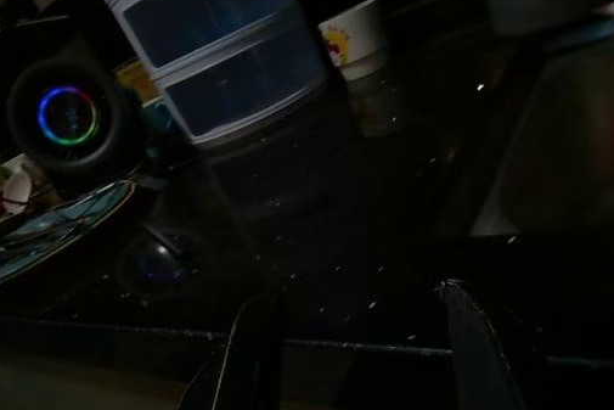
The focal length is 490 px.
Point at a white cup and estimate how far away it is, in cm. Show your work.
Pixel: (354, 34)
Endpoints: (347, 10), (371, 73)
Apparent size = √((371 − 347)² + (73 − 10)²) = 67 px
Real size ≈ 8.4 cm
Depth = focal length × real size / apparent size = 490 × 8.4 / 67 = 61.4 cm
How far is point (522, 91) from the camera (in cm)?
43.0
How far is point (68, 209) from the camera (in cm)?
61.1
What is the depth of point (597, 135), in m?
0.475
